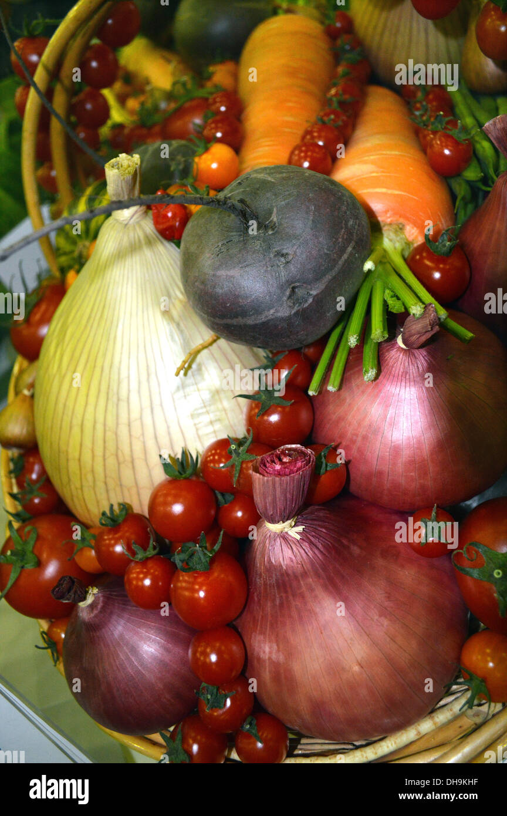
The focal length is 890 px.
[INFO] the red onion at (345, 619) z-depth: 16.5 in.
[INFO] distance from the cherry tomato at (37, 321) to the red tomato at (210, 593): 9.4 in.
[INFO] measured distance the red onion at (345, 619) to the carrot at (282, 87): 13.2 in.
[INFO] front-most of the red tomato at (210, 593), the tomato cluster at (337, 100): The red tomato.
[INFO] nearest pick (point (208, 1), point (84, 438)): Point (84, 438).
[INFO] more remote of point (156, 370) and the cherry tomato at (37, 321): The cherry tomato at (37, 321).
